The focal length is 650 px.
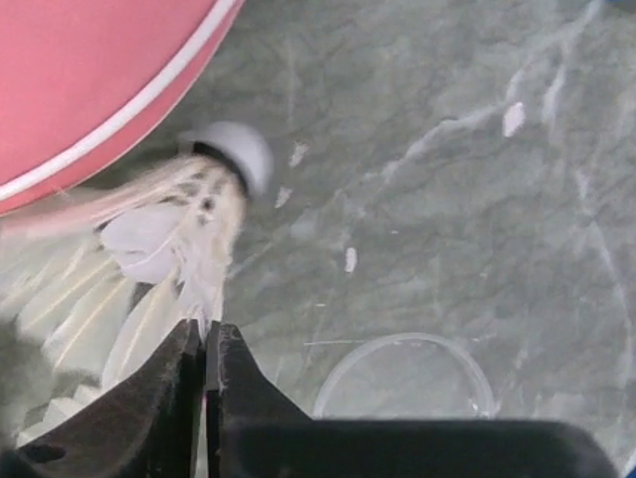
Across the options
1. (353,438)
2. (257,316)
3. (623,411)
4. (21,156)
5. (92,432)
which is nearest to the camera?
(353,438)

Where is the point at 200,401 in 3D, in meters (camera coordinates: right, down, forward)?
(-0.021, 0.028, 0.110)

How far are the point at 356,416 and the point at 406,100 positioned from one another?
109 millimetres

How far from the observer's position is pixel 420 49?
0.724 feet

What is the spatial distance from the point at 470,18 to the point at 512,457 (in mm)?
213

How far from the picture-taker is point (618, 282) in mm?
254

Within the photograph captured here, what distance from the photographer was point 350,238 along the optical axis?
0.717 ft

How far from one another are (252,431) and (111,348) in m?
0.156

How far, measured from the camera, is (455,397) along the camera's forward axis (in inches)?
9.30

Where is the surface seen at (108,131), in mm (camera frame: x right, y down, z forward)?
(-44, -23, 132)

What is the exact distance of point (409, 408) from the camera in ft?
0.757

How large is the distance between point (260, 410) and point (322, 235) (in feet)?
0.424

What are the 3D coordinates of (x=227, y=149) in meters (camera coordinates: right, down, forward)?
(-0.027, -0.026, 0.186)

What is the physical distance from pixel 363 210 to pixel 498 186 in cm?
5.1

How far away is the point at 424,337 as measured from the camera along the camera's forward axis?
0.230m

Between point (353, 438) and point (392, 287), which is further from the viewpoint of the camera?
point (392, 287)

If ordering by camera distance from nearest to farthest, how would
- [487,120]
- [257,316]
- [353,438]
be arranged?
1. [353,438]
2. [257,316]
3. [487,120]

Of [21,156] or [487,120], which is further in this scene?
[487,120]

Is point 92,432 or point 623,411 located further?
point 623,411

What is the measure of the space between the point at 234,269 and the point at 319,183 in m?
0.039

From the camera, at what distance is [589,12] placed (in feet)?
0.787

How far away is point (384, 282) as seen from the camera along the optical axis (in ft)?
0.734

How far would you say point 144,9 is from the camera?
13.2 cm
